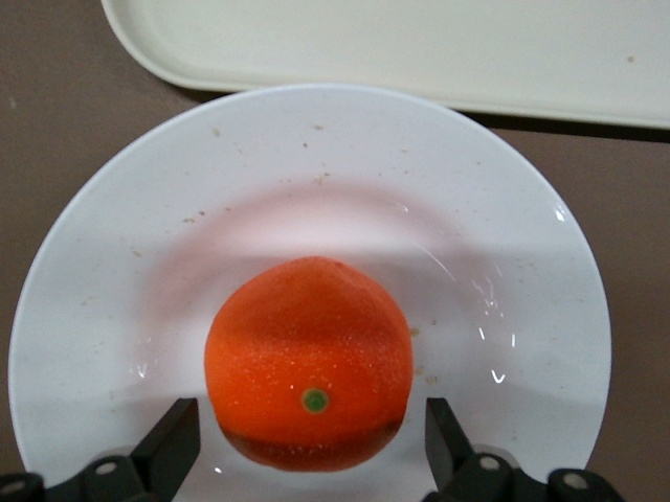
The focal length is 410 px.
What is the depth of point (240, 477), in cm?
18.4
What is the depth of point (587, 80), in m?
0.17
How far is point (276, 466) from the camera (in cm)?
13.0
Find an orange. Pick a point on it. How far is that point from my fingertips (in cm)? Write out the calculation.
Where the fingertips would meet: at (312, 408), depth ≈ 16.4 cm
Orange: at (309, 366), depth ≈ 12.1 cm
Forward = object depth - fingertip depth = 12.1 - 16.4 = -4.3 cm
Right of the fingertips ≈ 0.2 cm
Down from the fingertips ≈ -2.9 cm
Total distance = √(forward² + right² + down²) = √((-4.3)² + 0.2² + (-2.9)²) = 5.2 cm
